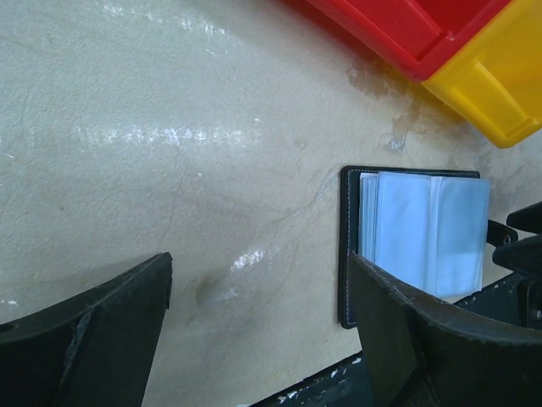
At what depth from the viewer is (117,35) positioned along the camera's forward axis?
0.135m

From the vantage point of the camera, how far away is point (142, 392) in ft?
0.372

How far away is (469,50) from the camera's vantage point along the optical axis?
18.1cm

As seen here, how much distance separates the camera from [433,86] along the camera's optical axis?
7.77 inches

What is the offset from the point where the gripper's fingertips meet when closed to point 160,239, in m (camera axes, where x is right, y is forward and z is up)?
(-0.044, 0.001, 0.009)

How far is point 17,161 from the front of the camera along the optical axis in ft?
0.394

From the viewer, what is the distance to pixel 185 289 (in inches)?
6.21

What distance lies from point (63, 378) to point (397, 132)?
22.6cm

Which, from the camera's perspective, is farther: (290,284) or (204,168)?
(290,284)

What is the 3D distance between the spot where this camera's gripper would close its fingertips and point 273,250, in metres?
0.035

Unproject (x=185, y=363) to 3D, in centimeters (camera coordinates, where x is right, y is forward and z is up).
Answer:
(-4.4, 16.0, -7.7)

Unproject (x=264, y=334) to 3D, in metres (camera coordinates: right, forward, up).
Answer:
(-0.007, 0.184, -0.071)

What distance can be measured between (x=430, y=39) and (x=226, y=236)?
0.496 feet

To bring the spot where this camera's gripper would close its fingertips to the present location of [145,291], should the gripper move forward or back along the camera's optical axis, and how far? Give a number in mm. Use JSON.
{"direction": "back", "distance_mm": 33}

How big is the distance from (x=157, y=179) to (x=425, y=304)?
0.117 metres

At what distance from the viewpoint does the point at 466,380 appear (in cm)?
5.8

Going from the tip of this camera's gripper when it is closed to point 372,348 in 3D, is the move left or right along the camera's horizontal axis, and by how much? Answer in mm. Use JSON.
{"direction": "right", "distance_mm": 40}

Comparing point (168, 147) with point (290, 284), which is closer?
point (168, 147)

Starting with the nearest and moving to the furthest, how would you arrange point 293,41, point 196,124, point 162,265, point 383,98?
point 162,265 → point 196,124 → point 293,41 → point 383,98

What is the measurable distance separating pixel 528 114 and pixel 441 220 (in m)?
0.101

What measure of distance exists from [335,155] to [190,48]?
0.329 ft

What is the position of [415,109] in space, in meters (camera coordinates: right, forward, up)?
(0.102, 0.241, 0.071)

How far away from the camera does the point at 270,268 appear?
183 millimetres

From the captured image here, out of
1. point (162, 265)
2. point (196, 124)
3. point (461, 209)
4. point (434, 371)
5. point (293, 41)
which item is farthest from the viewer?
point (461, 209)

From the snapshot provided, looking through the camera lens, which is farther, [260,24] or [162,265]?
[260,24]

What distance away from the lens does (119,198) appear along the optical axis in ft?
0.457

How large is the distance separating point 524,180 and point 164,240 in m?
0.373
